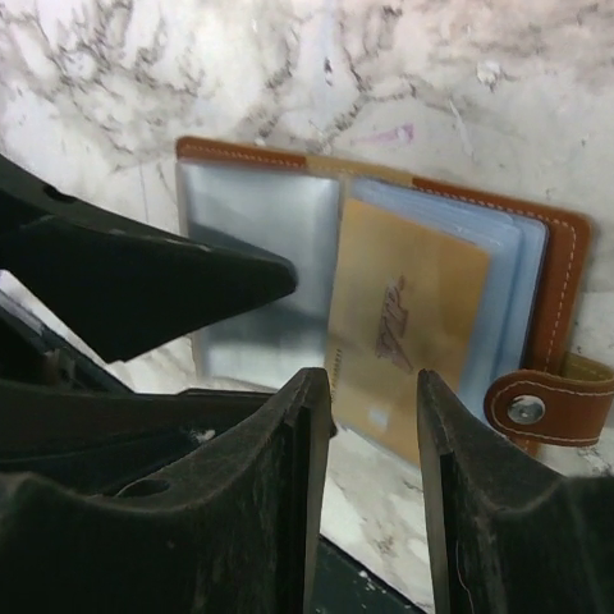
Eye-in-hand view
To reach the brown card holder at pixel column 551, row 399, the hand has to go right.
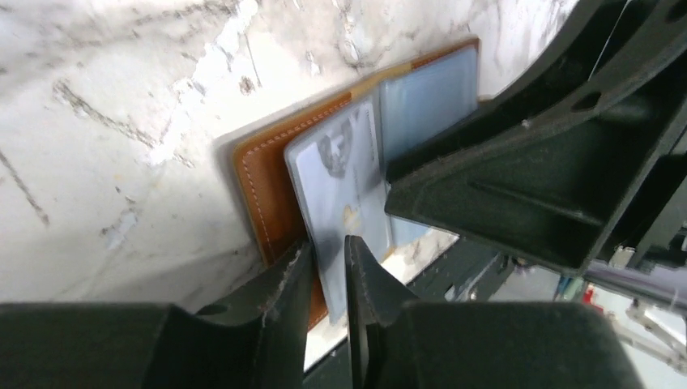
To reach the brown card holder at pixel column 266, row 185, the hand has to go left.
